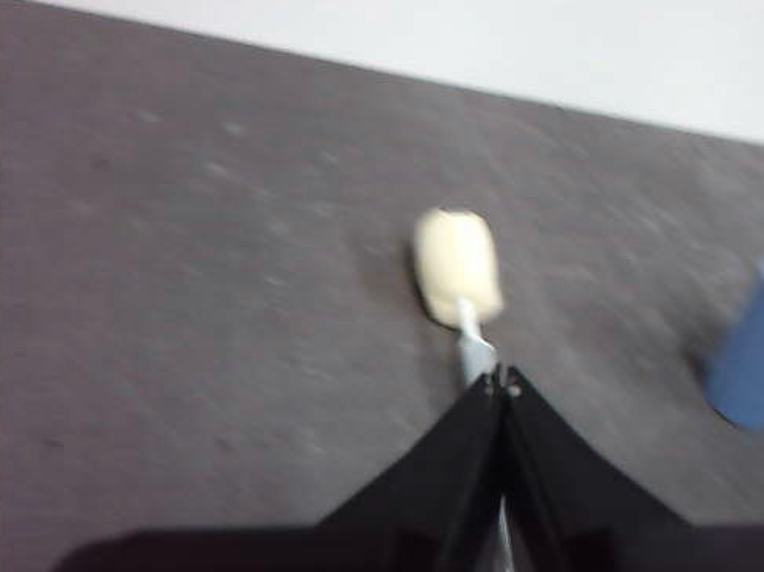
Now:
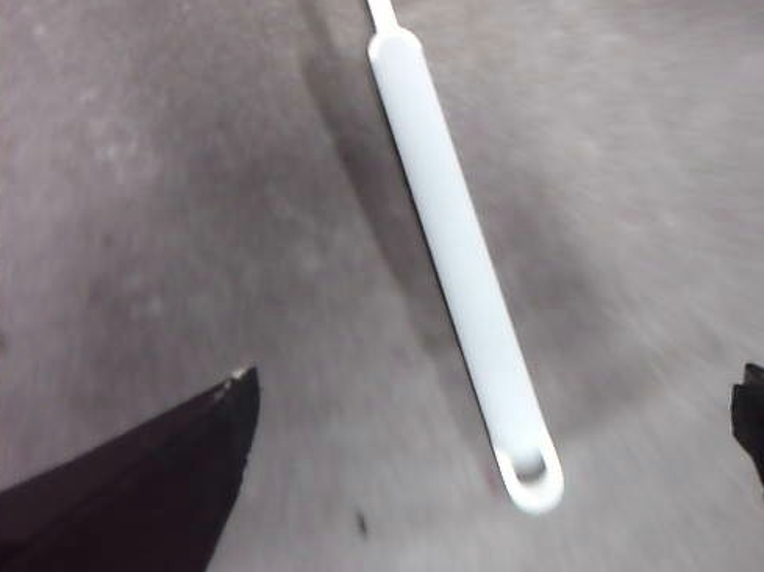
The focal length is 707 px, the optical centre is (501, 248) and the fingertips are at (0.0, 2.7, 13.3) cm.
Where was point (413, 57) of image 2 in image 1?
[490, 353]
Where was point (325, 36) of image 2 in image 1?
[430, 348]
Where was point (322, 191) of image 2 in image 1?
[417, 415]
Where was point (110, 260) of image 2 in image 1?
[298, 420]
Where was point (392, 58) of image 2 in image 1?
[479, 352]
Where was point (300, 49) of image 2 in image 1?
[416, 350]
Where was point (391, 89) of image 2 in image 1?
[473, 367]
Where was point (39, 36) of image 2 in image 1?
[283, 316]
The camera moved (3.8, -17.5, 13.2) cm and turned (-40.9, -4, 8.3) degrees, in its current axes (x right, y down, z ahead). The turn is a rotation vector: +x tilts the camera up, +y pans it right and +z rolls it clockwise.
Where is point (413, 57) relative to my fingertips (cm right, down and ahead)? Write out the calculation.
Same point in image 1: (490, 353)
Lens distortion: small
With the camera's turn undone = (490, 353) rotated by (40.9, 4, -8.3) degrees = (519, -204)
Disparity in y = -204 − 57 = -261 px
Pixels from centre = -204 − 248 = -452 px
Depth = (focal length × move down − pixels from centre × move ahead) / disparity = (707 × (-17.5) − (-452) × 13.2) / (-261) = (-12372.5 − (-5966.4)) / (-261) = -6406.1 / (-261) = 24.5 cm
Right of the camera = (x − centre x) × depth / focal length = (413 − 501) × 24.5 / 707 = -3.0 cm
Down from the camera = (y − centre y) × depth / focal length = (57 − 248) × 24.5 / 707 = -6.6 cm
From the fingertips = (right, down, depth) − fingertips = (-3.0, -6.6, 24.5) − (0.0, 2.7, 13.3) = (-3.0, -9.3, 11.2) cm
Between the fingers? no
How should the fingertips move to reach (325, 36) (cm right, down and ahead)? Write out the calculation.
Same point in image 1: (430, 348)
Lens distortion: small
With the camera's turn undone = (430, 348) rotated by (40.9, 4, -8.3) degrees = (449, -198)
Disparity in y = -198 − 36 = -234 px
Pixels from centre = -198 − 248 = -446 px
Depth = (focal length × move down − pixels from centre × move ahead) / disparity = (707 × (-17.5) − (-446) × 13.2) / (-234) = (-12372.5 − (-5887.2)) / (-234) = -6485.3 / (-234) = 27.7 cm
Right of the camera = (x − centre x) × depth / focal length = (325 − 501) × 27.7 / 707 = -6.9 cm
Down from the camera = (y − centre y) × depth / focal length = (36 − 248) × 27.7 / 707 = -8.3 cm
From the fingertips = (right, down, depth) − fingertips = (-6.9, -8.3, 27.7) − (0.0, 2.7, 13.3) = (-6.9, -11.0, 14.4) cm
Between the fingers? no
